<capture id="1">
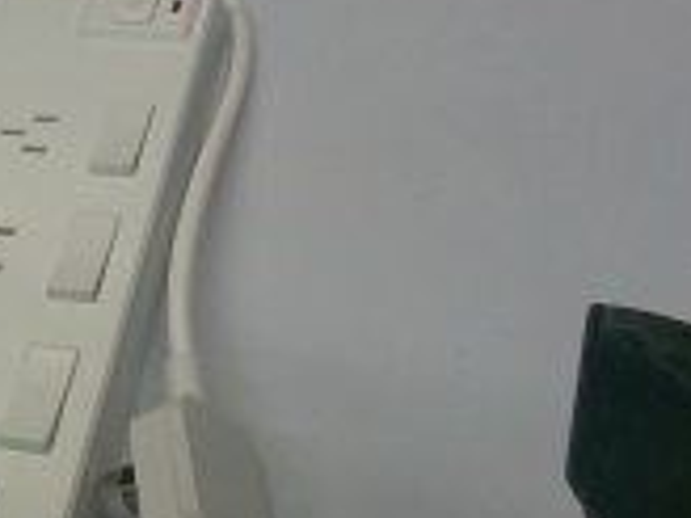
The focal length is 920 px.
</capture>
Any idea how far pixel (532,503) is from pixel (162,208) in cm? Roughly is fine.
13 cm
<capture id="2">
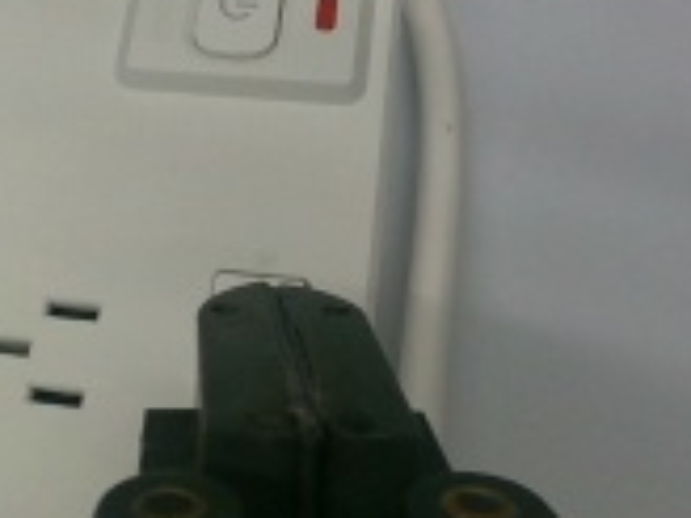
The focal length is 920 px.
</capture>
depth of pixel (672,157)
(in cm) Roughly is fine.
17 cm
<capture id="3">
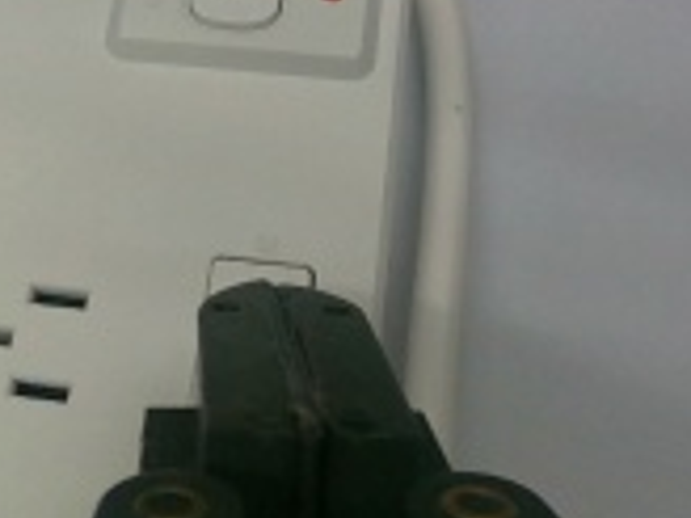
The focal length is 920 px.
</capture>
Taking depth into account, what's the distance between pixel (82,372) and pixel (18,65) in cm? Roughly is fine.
5 cm
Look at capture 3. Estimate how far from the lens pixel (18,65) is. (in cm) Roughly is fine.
13 cm
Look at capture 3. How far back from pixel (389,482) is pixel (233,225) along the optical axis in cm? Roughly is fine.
5 cm
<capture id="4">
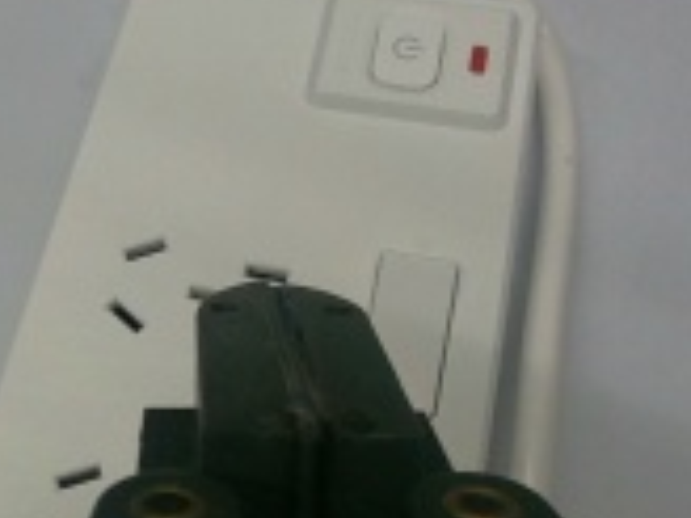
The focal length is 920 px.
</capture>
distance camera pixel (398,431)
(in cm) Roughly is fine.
8 cm
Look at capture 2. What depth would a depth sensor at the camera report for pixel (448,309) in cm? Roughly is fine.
14 cm
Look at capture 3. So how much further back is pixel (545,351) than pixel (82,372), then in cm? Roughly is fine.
3 cm
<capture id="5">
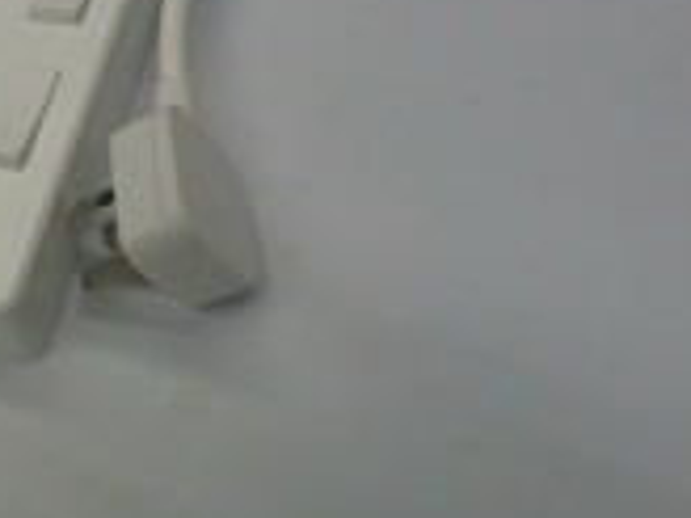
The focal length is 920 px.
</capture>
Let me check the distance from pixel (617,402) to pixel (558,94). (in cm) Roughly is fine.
8 cm
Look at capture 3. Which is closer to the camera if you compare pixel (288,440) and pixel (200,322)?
pixel (288,440)
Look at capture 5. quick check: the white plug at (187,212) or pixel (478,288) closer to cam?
the white plug at (187,212)
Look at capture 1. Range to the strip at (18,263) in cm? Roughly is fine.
24 cm
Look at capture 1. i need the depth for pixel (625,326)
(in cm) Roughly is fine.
10 cm
